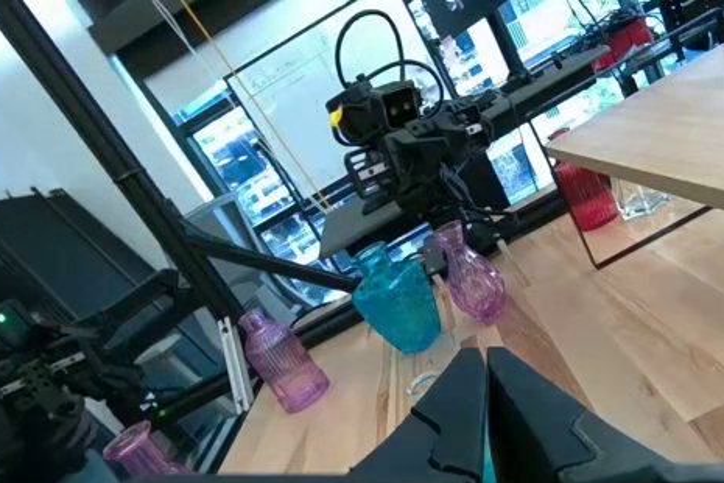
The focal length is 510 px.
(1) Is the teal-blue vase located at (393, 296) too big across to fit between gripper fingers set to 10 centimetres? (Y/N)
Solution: N
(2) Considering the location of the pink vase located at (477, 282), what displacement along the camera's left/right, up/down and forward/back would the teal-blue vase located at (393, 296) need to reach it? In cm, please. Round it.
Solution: 9 centimetres right; 2 centimetres up; 1 centimetre forward
